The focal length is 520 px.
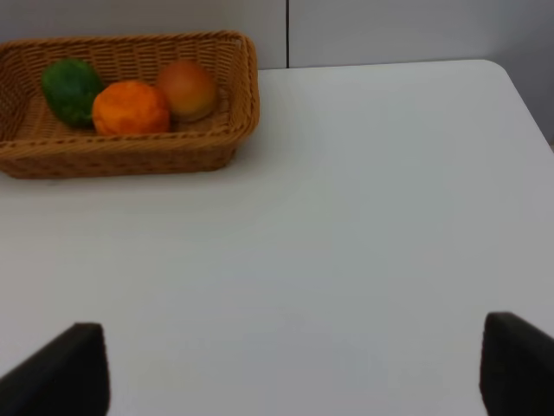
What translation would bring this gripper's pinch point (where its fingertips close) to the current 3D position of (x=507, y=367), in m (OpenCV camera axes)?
(0.042, 0.000, -0.015)

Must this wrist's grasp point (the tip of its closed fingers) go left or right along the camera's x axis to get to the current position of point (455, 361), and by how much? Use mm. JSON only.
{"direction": "right", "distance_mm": 131}

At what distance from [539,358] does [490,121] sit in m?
0.552

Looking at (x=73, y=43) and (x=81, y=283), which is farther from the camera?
(x=73, y=43)

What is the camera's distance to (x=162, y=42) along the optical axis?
24.02 inches

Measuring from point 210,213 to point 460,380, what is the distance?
0.267 metres

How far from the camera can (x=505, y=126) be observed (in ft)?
1.927

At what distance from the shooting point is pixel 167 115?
21.72 inches

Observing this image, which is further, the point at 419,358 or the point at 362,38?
the point at 362,38

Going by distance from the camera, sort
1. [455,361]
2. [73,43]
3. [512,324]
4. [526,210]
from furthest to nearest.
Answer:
1. [73,43]
2. [526,210]
3. [455,361]
4. [512,324]

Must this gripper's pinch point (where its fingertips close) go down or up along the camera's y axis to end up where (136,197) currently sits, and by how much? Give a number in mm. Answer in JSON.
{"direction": "up", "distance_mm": 45}

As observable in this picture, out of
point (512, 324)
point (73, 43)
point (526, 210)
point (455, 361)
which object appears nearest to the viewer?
point (512, 324)

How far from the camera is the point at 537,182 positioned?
0.525m

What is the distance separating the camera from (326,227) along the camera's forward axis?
495 mm

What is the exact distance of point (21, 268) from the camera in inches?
18.76

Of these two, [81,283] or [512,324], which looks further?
[81,283]

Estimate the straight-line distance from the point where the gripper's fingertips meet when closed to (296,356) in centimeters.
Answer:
29.7

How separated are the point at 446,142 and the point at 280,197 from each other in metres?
0.196

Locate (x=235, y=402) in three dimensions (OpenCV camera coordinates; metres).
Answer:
(-0.029, 0.139, 0.382)

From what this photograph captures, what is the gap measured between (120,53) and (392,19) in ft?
1.080

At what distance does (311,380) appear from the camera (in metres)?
0.391

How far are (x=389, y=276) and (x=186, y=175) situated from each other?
0.237 m

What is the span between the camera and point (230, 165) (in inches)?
22.15

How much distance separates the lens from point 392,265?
1.513 ft

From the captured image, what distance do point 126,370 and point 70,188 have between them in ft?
0.745

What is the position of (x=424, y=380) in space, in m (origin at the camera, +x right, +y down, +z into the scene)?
(0.110, 0.125, 0.388)

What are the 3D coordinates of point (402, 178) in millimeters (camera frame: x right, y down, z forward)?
(130, -35, 538)
